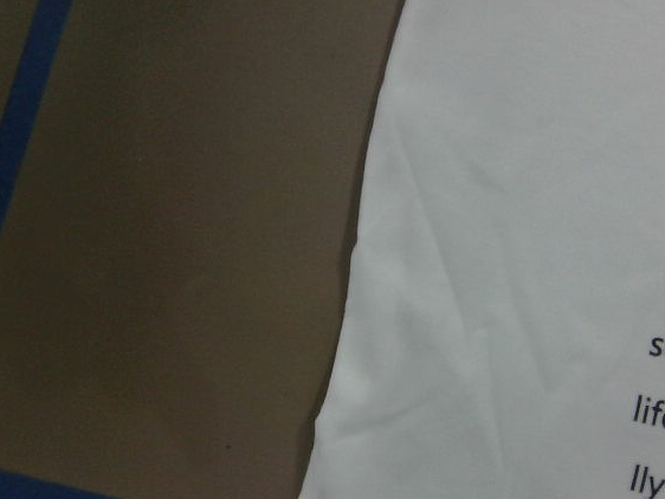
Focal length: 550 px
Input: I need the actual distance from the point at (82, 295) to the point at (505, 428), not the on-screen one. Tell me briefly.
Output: About 13.3 cm.
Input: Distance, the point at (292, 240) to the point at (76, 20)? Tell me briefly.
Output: About 9.4 cm.
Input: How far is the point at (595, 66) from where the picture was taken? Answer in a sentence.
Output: I'd estimate 17.7 cm.
